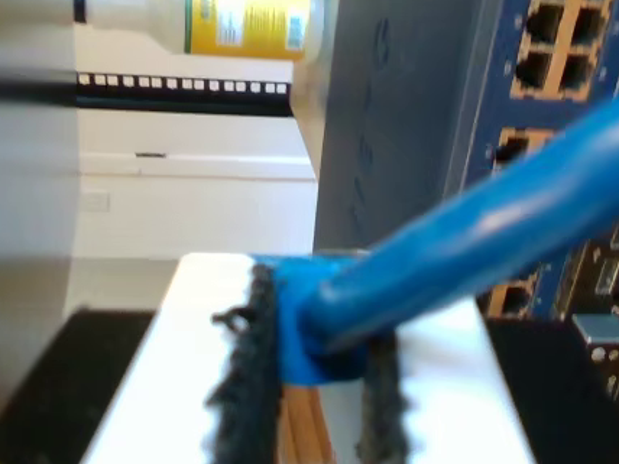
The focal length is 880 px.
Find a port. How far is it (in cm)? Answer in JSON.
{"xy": [544, 20], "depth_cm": 26.2}
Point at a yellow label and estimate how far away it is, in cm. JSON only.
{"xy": [252, 16], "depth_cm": 73.3}
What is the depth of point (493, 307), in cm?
31.2
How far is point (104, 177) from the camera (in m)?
3.30
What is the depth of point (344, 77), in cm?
45.5
